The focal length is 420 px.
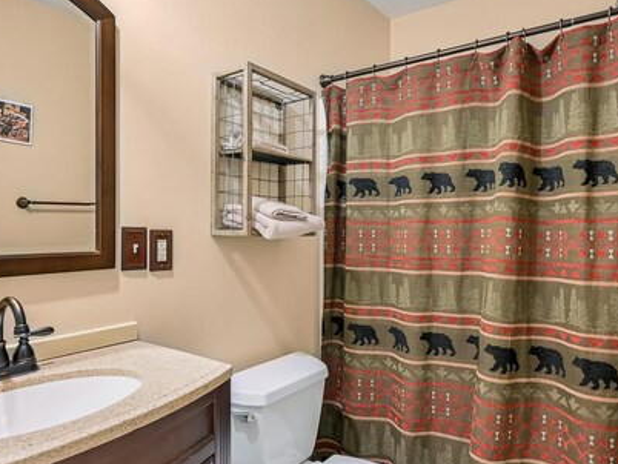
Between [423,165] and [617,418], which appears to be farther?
[423,165]

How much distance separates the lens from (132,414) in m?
0.72

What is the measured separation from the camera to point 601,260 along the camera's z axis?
1.43 m

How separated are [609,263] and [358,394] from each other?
1114mm

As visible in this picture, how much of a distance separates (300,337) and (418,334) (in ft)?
1.69

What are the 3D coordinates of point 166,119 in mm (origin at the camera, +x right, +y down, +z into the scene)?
(-448, -356, 1299)

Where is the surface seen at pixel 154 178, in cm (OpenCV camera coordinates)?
(-48, -16, 127)

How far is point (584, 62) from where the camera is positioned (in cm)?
145

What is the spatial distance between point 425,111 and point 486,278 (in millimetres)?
731

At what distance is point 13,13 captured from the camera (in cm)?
99

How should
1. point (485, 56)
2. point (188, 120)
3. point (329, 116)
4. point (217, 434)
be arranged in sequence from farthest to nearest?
point (329, 116) > point (485, 56) > point (188, 120) > point (217, 434)

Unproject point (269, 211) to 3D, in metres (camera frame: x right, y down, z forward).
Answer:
(-0.14, -0.07, 1.44)

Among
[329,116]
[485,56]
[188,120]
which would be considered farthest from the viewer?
[329,116]

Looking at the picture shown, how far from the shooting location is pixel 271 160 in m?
1.71

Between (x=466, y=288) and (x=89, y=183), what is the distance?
1.40m

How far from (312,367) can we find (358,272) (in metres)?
0.53

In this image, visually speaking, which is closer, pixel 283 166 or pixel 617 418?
pixel 617 418

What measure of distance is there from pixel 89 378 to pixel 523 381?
4.70 feet

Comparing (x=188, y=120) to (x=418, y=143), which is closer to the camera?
(x=188, y=120)

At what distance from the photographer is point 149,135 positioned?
4.12 ft

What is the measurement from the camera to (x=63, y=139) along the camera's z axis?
3.56ft

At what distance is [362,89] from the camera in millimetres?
1926

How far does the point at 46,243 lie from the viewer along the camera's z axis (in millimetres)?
1050
